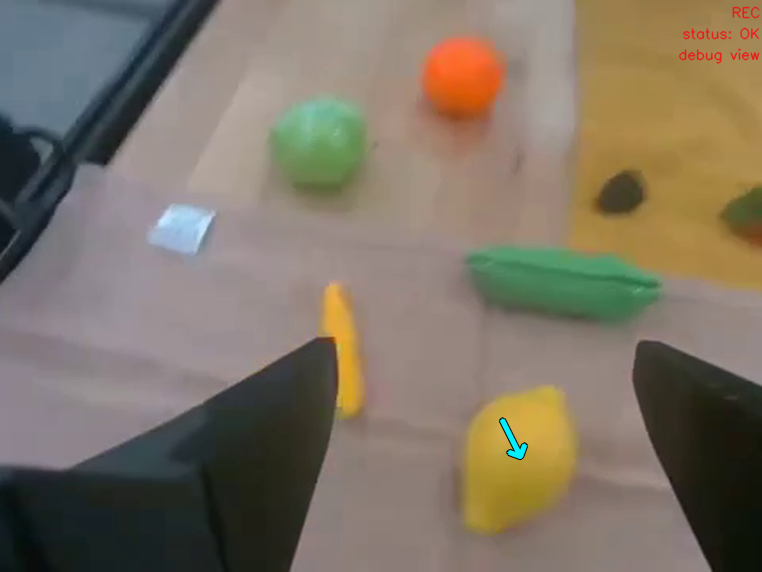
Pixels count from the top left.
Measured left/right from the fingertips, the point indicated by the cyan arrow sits 19 mm to the right.
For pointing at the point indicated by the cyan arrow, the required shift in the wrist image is down.
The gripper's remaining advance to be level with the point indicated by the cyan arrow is 60 mm.
